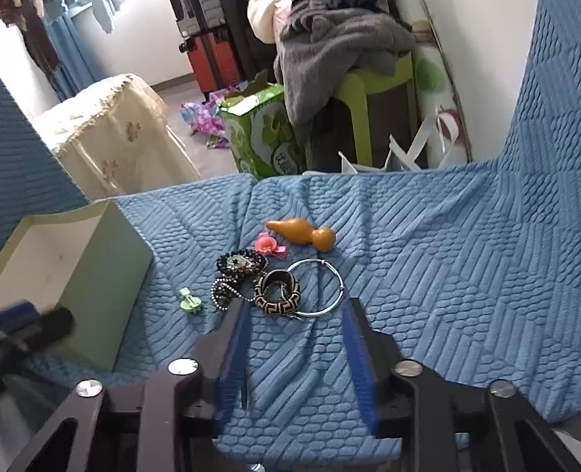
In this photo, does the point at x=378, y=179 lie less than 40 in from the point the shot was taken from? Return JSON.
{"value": true}
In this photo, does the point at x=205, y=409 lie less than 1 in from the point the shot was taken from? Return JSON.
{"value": false}
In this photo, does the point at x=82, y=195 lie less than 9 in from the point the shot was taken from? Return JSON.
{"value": false}
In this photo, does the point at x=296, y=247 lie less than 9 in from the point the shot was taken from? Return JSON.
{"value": false}
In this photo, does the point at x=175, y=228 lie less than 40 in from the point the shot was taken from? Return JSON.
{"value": true}
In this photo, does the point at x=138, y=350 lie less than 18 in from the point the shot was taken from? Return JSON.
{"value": true}
